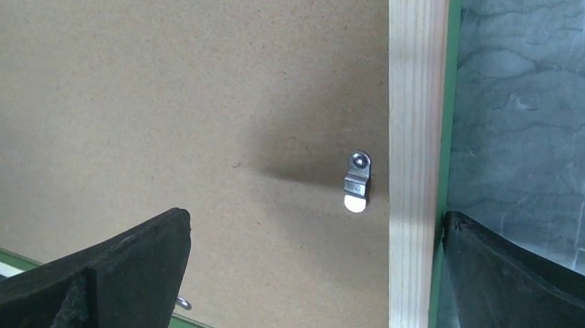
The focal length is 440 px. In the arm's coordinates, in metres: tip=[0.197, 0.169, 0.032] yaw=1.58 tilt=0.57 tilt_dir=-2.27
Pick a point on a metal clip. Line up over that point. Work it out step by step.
Metal clip: at (357, 178)
Where the gripper would land: (334, 195)
Error right in the image ≈ 0.009 m
Error up in the image ≈ 0.010 m
Image right, in the arm's axes = (cos(yaw), sin(yaw)) = (cos(1.58), sin(1.58)) = (-0.009, 1.000)
Image up, in the arm's axes = (-sin(yaw), cos(yaw)) = (-1.000, -0.009)
Move = error right · image right + error up · image up = 0.009 · (-0.009, 1.000) + 0.010 · (-1.000, -0.009) = (-0.010, 0.009) m
Goal = tip + move = (0.197, 0.169) + (-0.010, 0.009) = (0.187, 0.178) m
Length of the move = √((-0.010)² + 0.009²) = 0.013 m
Lined up before moving (within 0.02 m)? 0.013 < 0.02, so yes
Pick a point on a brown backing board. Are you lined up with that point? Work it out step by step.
Brown backing board: at (145, 60)
Where the gripper would land: (334, 195)
Error right in the image ≈ -0.078 m
Error up in the image ≈ 0.043 m
Image right, in the arm's axes = (cos(yaw), sin(yaw)) = (cos(1.58), sin(1.58)) = (-0.009, 1.000)
Image up, in the arm's axes = (-sin(yaw), cos(yaw)) = (-1.000, -0.009)
Move = error right · image right + error up · image up = -0.078 · (-0.009, 1.000) + 0.043 · (-1.000, -0.009) = (-0.042, -0.078) m
Goal = tip + move = (0.197, 0.169) + (-0.042, -0.078) = (0.155, 0.091) m
Length of the move = √((-0.042)² + (-0.078)²) = 0.089 m
Lined up (within 0.02 m)? 0.089 ≥ 0.02, so no
